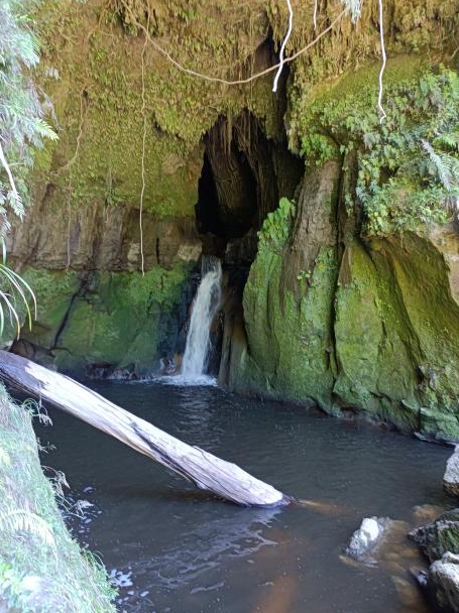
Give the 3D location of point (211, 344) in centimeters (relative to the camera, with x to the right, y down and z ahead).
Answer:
(-47, 98, 1196)

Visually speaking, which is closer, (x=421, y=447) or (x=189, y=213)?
(x=421, y=447)

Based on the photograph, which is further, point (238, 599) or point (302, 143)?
point (302, 143)

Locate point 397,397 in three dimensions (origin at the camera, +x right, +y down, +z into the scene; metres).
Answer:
(2.72, 1.47, 7.40)

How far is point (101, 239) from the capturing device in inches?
471

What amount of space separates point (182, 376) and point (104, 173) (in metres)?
5.45

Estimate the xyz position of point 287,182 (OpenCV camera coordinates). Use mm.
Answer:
(1411, -3035, 11244)

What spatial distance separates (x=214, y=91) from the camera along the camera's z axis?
11.0 m

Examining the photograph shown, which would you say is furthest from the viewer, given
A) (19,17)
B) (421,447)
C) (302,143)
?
(302,143)

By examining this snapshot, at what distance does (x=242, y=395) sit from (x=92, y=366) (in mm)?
4444

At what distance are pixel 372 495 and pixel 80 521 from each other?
3.10 metres

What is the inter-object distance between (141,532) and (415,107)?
287 inches

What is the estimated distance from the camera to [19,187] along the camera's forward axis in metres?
5.48

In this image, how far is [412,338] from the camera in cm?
723

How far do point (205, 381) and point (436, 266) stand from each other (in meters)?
6.37

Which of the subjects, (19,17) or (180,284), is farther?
(180,284)

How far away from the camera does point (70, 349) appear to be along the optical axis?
1172 centimetres

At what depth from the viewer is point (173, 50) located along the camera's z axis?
996cm

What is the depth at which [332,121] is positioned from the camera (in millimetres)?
8473

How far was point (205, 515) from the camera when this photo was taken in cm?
456

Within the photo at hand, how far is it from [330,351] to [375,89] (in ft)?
15.5

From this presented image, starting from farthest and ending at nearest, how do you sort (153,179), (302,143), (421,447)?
(153,179)
(302,143)
(421,447)

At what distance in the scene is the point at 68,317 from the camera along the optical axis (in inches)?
463
